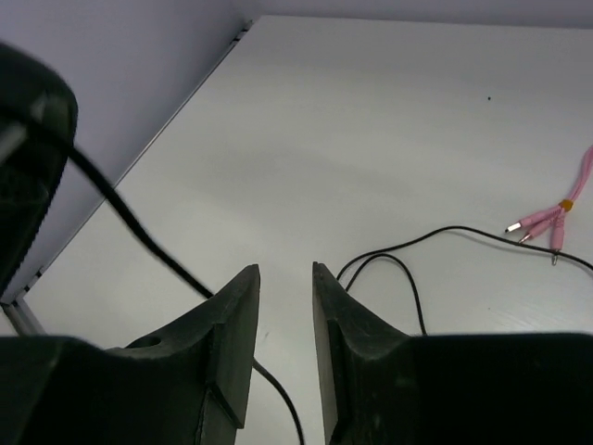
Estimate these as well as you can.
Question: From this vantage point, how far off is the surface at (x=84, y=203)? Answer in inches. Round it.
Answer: 26 in

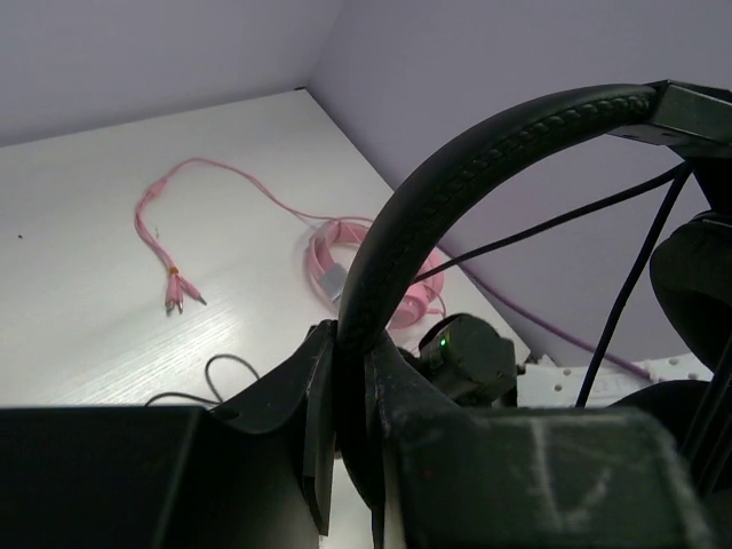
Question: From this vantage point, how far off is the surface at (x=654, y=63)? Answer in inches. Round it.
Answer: 23 in

